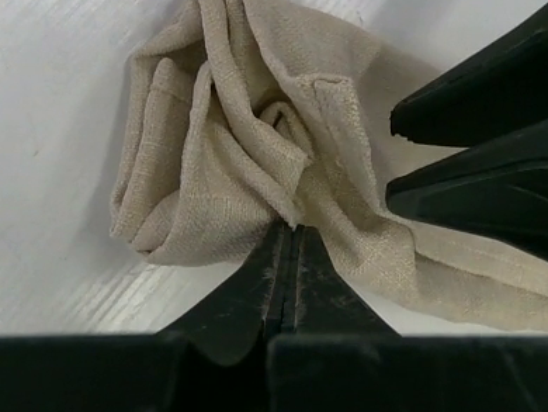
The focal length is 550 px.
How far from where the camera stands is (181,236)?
14.3 cm

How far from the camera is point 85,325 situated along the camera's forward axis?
0.583 feet

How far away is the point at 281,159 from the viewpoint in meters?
0.145

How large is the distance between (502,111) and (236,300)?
8.8 centimetres

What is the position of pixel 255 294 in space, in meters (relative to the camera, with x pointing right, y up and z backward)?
(-0.003, -0.015, -0.095)

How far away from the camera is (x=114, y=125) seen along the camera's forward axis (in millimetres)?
167

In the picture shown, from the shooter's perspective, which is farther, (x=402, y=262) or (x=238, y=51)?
(x=402, y=262)

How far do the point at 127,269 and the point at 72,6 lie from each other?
8.0 cm

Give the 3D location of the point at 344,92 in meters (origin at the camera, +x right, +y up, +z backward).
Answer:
(0.019, 0.030, -0.144)

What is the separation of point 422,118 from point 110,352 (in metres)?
0.128

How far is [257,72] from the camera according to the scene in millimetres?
158

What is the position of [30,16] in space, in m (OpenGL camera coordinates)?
(-0.066, 0.052, -0.151)

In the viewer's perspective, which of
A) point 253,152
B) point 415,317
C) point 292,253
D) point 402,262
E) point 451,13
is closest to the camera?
point 292,253

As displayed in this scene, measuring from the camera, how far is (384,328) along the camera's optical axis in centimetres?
8.1

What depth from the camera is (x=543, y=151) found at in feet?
0.359

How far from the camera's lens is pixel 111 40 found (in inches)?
6.35

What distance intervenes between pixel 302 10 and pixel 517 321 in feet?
0.509

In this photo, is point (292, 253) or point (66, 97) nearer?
point (292, 253)

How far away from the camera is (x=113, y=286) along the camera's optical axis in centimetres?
17.9

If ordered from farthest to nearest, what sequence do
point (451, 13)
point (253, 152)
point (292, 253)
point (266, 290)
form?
point (451, 13) → point (253, 152) → point (292, 253) → point (266, 290)

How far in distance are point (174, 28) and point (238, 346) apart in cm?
11.3

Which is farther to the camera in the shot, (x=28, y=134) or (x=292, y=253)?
(x=28, y=134)

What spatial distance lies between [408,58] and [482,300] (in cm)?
9.9
